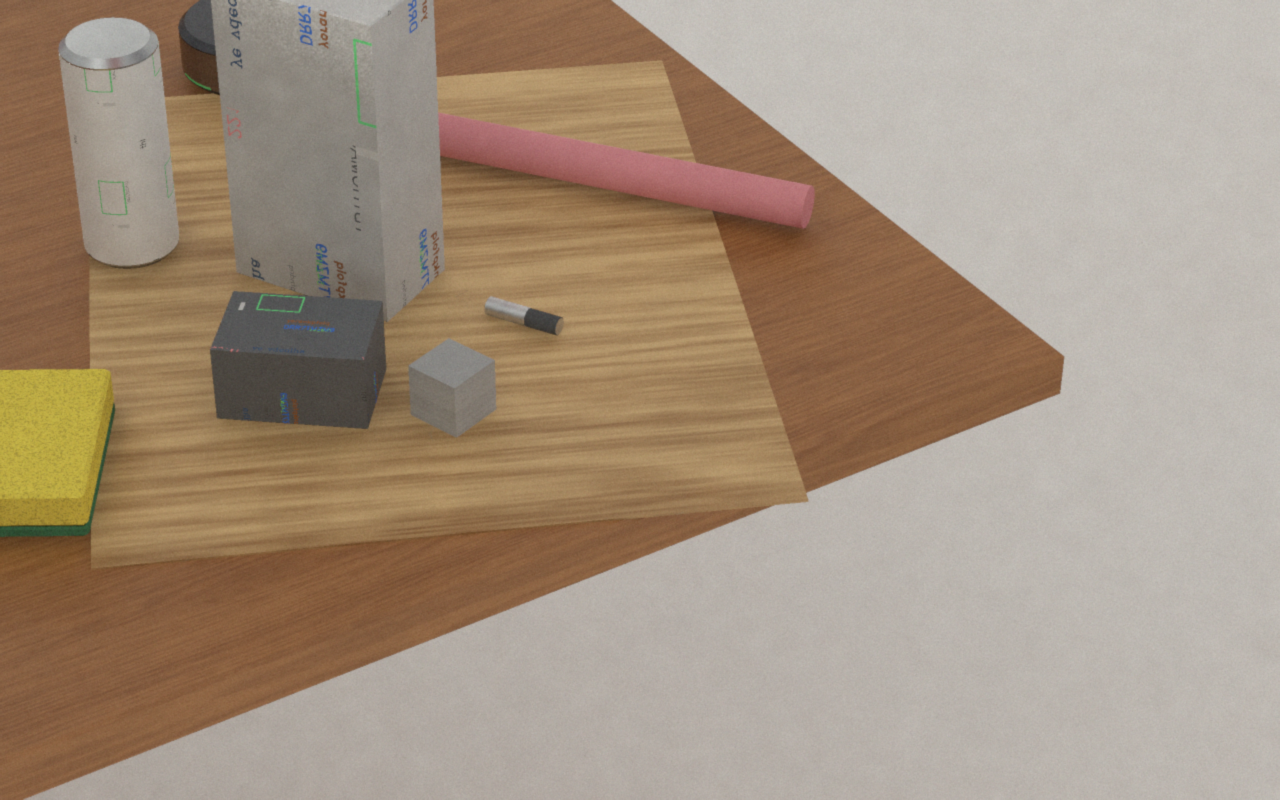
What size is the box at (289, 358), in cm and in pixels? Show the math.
Real span ≈ 9.3 cm
Endpoints: (210, 354), (385, 365)
Span in pixels = √((385 - 210)² + (365 - 354)²) = 175 px
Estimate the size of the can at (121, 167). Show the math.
Real span ≈ 14.1 cm
Endpoints: (105, 18), (133, 268)
Span in pixels = √((133 - 105)² + (268 - 18)²) = 252 px
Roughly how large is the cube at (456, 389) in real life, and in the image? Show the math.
Real span ≈ 5.2 cm
Endpoints: (409, 366), (495, 409)
Span in pixels = √((495 - 409)² + (409 - 366)²) = 96 px
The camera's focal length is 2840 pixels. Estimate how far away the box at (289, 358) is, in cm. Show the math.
Depth = focal length · real span / span in pixels = 2840 · 9.3 / 175 = 150.9 cm
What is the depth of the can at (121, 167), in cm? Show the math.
Depth = focal length · real span / span in pixels = 2840 · 14.1 / 252 = 158.9 cm
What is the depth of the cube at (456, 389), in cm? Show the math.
Depth = focal length · real span / span in pixels = 2840 · 5.2 / 96 = 153.8 cm
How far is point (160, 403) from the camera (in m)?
1.48
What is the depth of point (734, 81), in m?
3.56
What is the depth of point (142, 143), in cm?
153.8
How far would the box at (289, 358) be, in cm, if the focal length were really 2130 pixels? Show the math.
Depth = focal length · real span / span in pixels = 2130 · 9.3 / 175 = 113.2 cm
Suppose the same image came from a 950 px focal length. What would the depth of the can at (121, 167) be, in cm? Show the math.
Depth = focal length · real span / span in pixels = 950 · 14.1 / 252 = 53.2 cm
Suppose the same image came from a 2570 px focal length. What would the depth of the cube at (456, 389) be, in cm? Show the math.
Depth = focal length · real span / span in pixels = 2570 · 5.2 / 96 = 139.2 cm
